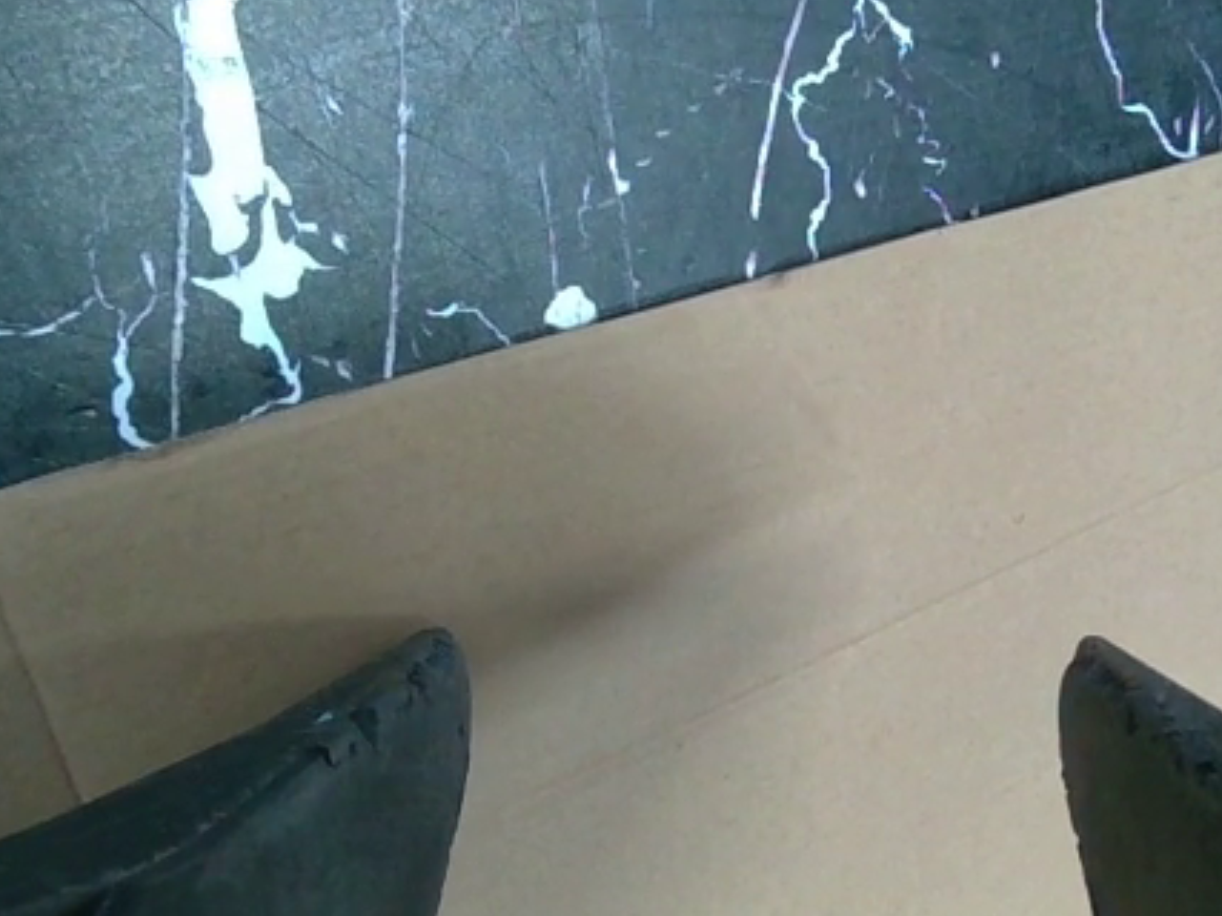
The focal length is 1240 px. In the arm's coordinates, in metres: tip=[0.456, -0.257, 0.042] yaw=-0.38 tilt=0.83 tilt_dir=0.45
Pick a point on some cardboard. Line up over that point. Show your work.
Cardboard: at (768, 516)
Spot straight below the gripper: (659, 590)
Offset right in the image ≈ 0.018 m
Offset up in the image ≈ 0.007 m
Image right, in the arm's axes = (cos(yaw), sin(yaw)) = (cos(-0.38), sin(-0.38)) = (0.929, -0.371)
Image up, in the arm's axes = (-sin(yaw), cos(yaw)) = (0.371, 0.929)
Move = offset right · image right + offset up · image up = 0.018 · (0.929, -0.371) + 0.007 · (0.371, 0.929) = (0.019, 0.000) m
New position = tip + move = (0.456, -0.257) + (0.019, 0.000) = (0.475, -0.257) m
Length of the move = √(0.019² + 0.000²) = 0.019 m
Lined up already (within 0.02 m)? 0.019 < 0.02, so yes
